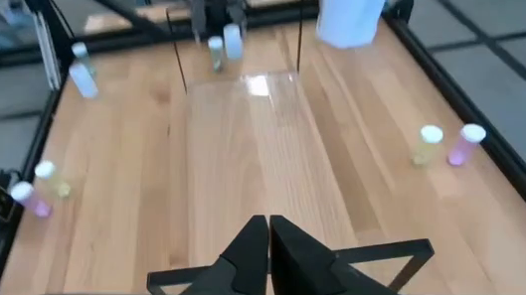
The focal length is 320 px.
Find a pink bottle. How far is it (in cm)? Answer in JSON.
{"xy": [24, 195], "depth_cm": 44.5}
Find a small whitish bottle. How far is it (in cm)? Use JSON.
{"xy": [47, 173], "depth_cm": 46.6}
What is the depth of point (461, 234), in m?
0.404
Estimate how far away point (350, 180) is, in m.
0.473
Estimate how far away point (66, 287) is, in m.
0.419
